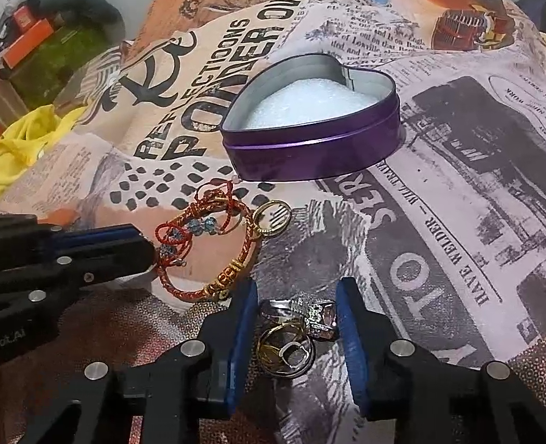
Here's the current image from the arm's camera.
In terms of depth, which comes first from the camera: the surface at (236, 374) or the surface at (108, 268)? surface at (236, 374)
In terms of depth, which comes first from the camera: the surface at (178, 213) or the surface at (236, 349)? surface at (236, 349)
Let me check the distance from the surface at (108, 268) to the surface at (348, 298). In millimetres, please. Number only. 105
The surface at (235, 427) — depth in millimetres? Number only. 100
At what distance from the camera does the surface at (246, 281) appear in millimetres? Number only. 119
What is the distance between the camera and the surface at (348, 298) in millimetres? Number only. 104
